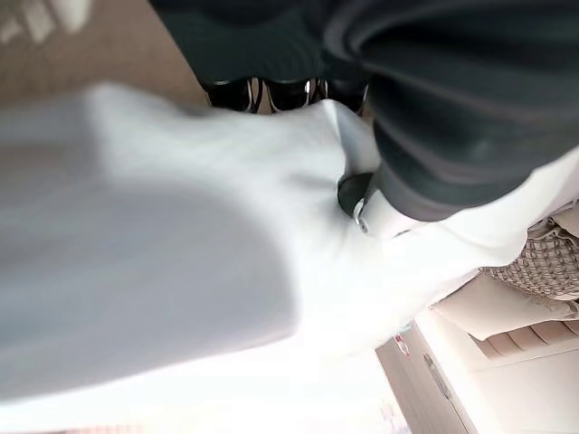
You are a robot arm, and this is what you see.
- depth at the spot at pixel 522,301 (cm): 109.0
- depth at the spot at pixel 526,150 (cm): 13.2
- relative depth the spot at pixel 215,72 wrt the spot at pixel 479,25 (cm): 17.0
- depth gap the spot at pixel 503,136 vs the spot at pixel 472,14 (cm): 2.9
